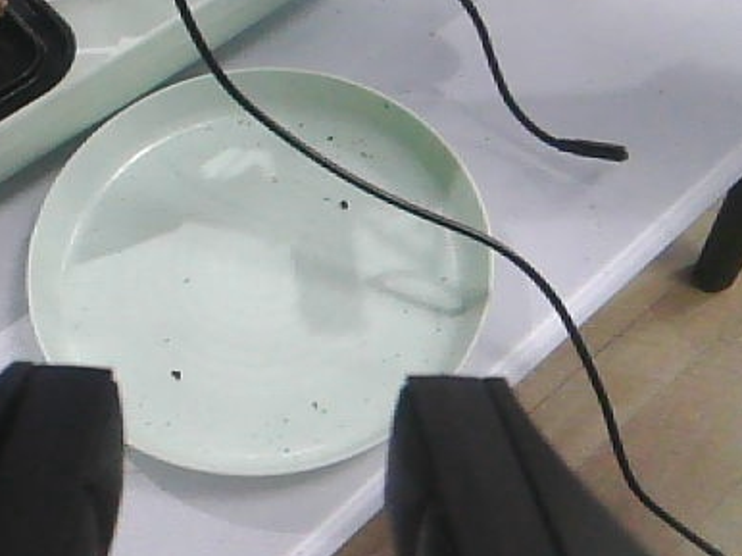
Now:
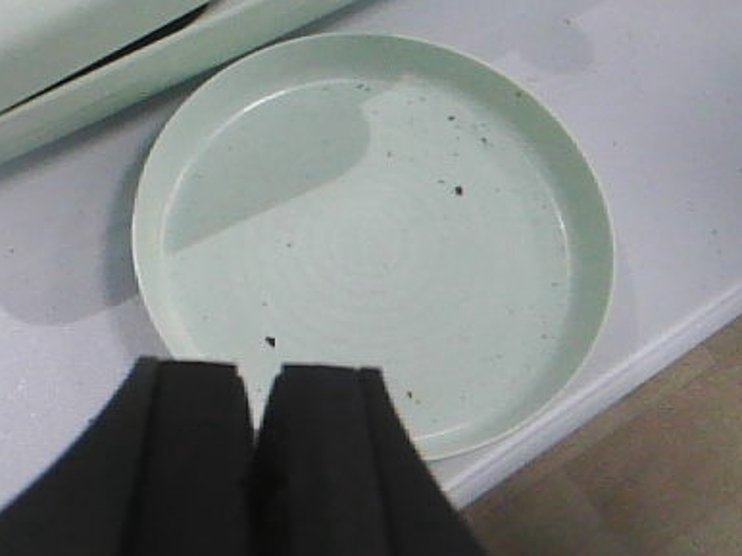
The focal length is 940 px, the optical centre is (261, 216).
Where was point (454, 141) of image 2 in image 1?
[335, 159]
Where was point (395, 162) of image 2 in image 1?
[280, 187]
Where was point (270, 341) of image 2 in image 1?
[175, 375]
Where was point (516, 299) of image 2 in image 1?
[408, 298]
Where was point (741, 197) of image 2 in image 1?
[613, 171]
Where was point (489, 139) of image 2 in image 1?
[368, 153]
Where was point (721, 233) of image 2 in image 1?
[599, 208]
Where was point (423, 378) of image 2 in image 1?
[326, 387]
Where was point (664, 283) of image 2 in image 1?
[549, 263]
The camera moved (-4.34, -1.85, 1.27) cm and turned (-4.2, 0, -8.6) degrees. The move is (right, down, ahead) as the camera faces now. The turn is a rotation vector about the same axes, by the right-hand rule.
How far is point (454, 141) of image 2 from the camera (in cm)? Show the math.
Same point in image 1: (335, 159)
Lens distortion: small
With the camera's turn undone = (335, 159) rotated by (4.2, 0, 8.6) degrees = (348, 101)
Shift in x = 348 - 454 = -106 px
Pixels from centre = 348 - 261 = 87 px
Depth = (focal length · move right - pixels from centre · move ahead) / shift = (940 · (-4.34) - 87 · 1.27) / (-106) = (-4079.6 - 110.49) / (-106) = -4190.09 / (-106) = 39.5 cm
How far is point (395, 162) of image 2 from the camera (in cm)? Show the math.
Same point in image 1: (280, 187)
Lens distortion: small
With the camera's turn undone = (280, 187) rotated by (4.2, 0, 8.6) degrees = (289, 121)
Shift in x = 289 - 395 = -106 px
Pixels from centre = 289 - 261 = 28 px
Depth = (focal length · move right - pixels from centre · move ahead) / shift = (940 · (-4.34) - 28 · 1.27) / (-106) = (-4079.6 - 35.56) / (-106) = -4115.16 / (-106) = 38.8 cm
